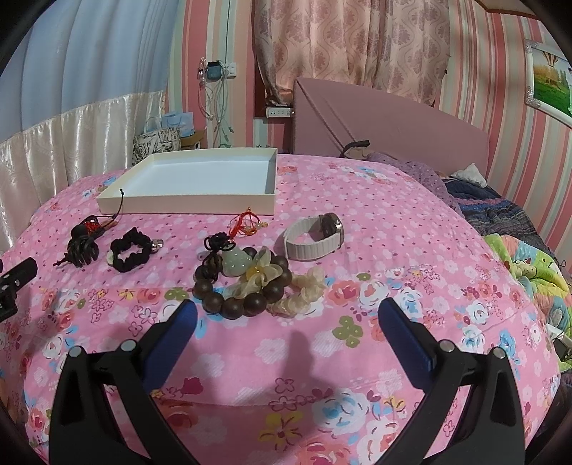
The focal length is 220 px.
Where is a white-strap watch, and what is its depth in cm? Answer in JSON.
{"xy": [328, 223], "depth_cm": 26.6}
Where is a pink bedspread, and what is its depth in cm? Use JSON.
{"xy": [265, 390], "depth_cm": 13.0}
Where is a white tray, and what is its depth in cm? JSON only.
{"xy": [225, 181], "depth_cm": 40.6}
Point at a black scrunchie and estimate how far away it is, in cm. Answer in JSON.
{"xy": [134, 238], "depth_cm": 24.1}
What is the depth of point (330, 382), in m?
0.14
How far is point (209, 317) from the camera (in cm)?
17.8
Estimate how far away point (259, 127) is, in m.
1.24
